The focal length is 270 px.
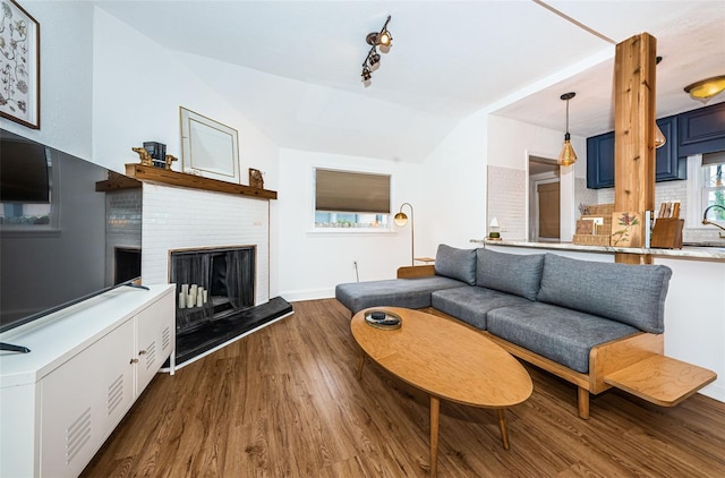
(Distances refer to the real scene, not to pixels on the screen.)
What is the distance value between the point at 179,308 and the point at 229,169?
5.26ft

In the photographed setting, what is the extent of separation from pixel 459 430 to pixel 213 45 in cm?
353

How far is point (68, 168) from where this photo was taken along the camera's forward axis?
1351mm

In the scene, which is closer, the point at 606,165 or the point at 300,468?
the point at 300,468

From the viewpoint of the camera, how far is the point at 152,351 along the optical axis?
1.70m

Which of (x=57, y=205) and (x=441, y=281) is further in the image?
(x=441, y=281)

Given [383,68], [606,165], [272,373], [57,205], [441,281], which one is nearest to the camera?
[57,205]

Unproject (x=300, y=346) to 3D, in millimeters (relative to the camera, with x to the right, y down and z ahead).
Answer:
(-593, 1029, 2617)

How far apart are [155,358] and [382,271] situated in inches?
138

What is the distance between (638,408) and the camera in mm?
1714

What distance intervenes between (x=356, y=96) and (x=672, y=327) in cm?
368

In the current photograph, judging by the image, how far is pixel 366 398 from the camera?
1815 millimetres

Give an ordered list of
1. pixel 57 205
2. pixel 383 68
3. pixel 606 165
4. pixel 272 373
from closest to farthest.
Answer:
1. pixel 57 205
2. pixel 272 373
3. pixel 383 68
4. pixel 606 165

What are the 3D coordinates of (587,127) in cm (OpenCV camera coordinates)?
(321, -159, 388)

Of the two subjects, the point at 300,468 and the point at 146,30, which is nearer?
the point at 300,468

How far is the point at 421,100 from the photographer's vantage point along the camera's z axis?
135 inches

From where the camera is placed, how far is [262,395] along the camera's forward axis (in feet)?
6.02

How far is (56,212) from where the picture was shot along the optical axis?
1266 millimetres

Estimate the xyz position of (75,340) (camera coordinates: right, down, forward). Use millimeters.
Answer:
(-1146, 405, 1087)

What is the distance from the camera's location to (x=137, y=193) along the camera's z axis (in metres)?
2.00

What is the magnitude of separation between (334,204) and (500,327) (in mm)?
3106

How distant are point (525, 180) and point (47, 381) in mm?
4553

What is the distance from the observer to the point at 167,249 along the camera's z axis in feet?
8.08
